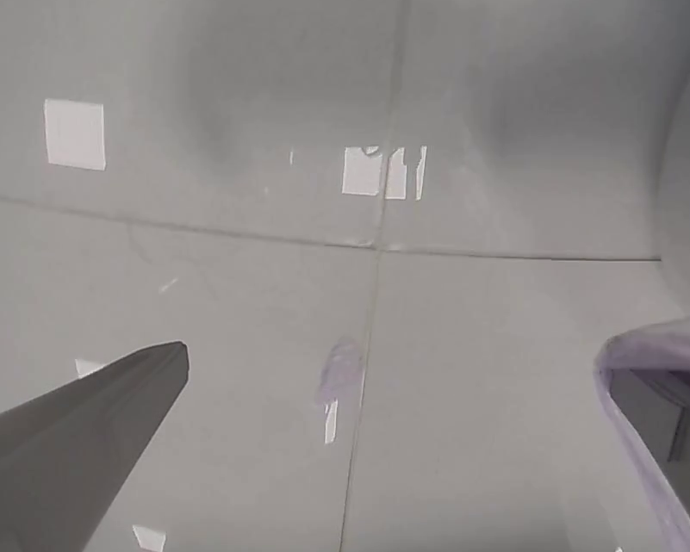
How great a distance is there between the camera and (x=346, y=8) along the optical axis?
13.1 cm

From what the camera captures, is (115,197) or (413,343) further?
(413,343)

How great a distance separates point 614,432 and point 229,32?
0.932 ft

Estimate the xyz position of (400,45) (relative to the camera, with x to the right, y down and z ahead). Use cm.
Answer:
(1.8, -7.8, 13.7)

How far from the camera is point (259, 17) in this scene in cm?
13.3

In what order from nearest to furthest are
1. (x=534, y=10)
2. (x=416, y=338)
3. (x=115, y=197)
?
(x=534, y=10) → (x=115, y=197) → (x=416, y=338)

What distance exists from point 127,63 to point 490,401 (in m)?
0.219

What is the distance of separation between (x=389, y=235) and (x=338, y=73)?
0.065 metres

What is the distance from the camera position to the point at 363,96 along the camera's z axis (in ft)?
0.481

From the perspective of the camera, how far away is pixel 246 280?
0.185 meters

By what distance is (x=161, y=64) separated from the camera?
0.466 ft

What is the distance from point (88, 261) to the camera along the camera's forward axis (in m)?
0.184

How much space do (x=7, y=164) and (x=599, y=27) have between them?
24.8 centimetres

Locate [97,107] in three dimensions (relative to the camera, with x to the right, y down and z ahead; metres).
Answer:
(-0.096, -0.058, 0.150)

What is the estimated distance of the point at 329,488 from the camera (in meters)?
0.253

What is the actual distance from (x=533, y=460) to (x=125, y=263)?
0.233 meters

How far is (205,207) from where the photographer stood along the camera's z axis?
16.9 cm

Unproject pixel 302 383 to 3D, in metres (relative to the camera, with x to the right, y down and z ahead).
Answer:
(-0.019, 0.050, 0.213)

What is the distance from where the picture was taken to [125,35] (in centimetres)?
13.7

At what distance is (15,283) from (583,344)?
0.887ft

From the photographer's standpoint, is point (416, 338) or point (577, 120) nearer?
point (577, 120)

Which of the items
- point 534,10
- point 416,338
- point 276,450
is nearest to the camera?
point 534,10

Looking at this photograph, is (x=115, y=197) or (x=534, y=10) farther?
(x=115, y=197)
